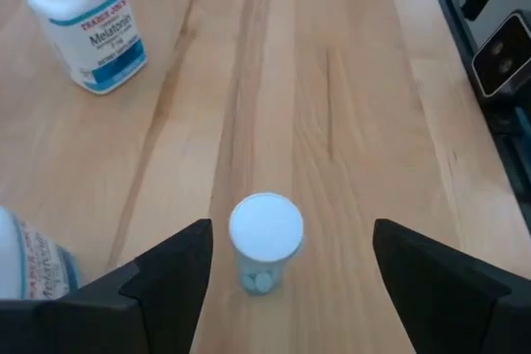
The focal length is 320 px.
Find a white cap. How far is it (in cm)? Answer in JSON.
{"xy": [265, 222], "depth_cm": 11.0}
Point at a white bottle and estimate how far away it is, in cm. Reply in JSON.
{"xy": [88, 26], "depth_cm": 17.8}
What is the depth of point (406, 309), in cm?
8.4
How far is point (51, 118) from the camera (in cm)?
20.6
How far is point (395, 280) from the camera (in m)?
0.089
